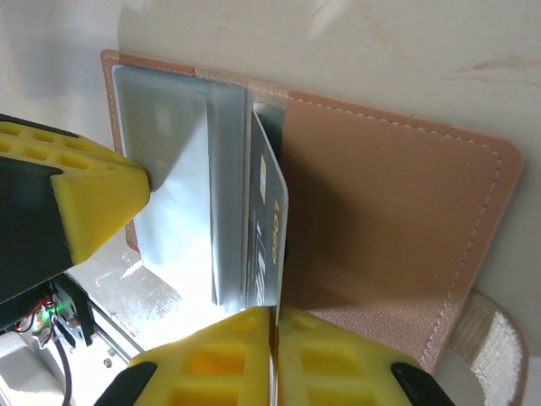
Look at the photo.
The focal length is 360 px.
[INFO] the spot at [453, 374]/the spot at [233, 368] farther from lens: The spot at [453, 374]
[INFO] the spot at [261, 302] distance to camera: 108 mm
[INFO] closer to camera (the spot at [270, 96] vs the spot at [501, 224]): The spot at [501, 224]
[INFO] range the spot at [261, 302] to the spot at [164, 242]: 69 mm
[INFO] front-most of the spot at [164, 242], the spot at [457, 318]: The spot at [457, 318]
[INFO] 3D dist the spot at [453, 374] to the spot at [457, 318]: 23 mm
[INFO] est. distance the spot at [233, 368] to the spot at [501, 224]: 67 mm
